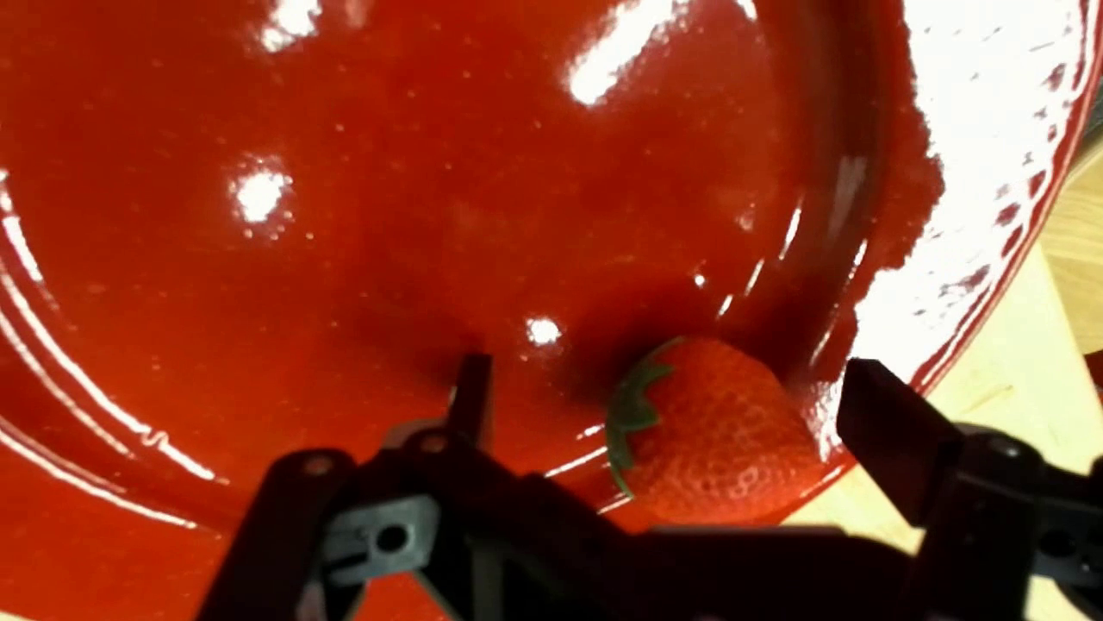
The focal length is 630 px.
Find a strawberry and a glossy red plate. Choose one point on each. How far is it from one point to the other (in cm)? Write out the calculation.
Strawberry: pixel (713, 458), depth ≈ 14.2 cm
Glossy red plate: pixel (339, 191), depth ≈ 12.6 cm
Gap across the image ≈ 9.7 cm
Depth gap = 14.2 - 12.6 = 1.6 cm
Straight-line distance = sqrt(gap across the image^2 + depth gap^2) = sqrt(9.7^2 + 1.6^2) = 9.8 cm
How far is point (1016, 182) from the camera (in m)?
0.138
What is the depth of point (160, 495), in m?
0.156
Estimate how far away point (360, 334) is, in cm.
14.6
